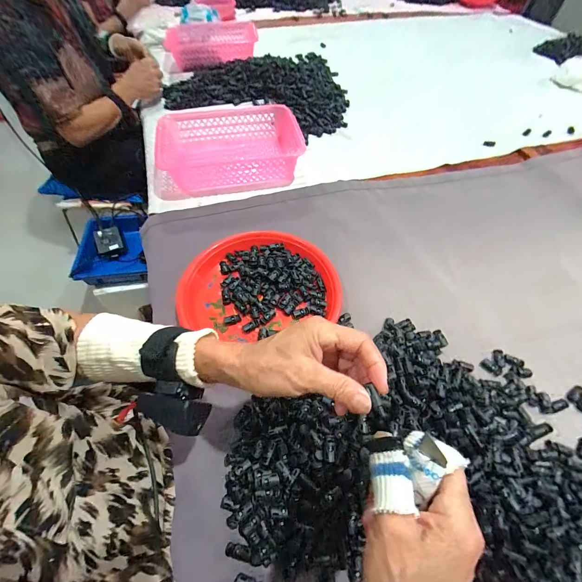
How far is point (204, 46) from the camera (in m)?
0.973
